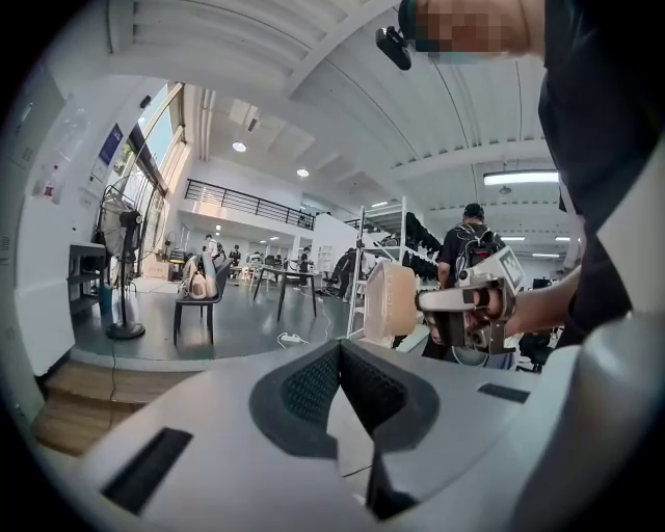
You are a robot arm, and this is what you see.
How far off is the container located at (390,302) from whoever took this picture? Tell me briefly.
Answer: Maybe 0.21 meters.
What's the spatial distance between the container located at (390,302) and pixel (448,184)? Tell me briefly.
Answer: ~3.23 meters
Determine the distance from pixel (310,158) to pixel (401,282). Tell me briefly.
Answer: Estimated: 6.59 meters.
Pixel (290,174) is how far from the camera? Tell me briefly.
Answer: About 6.18 meters.
Pixel (401,282) and pixel (310,158): which is further from the camera? Tell me briefly.
Answer: Farther: pixel (310,158)
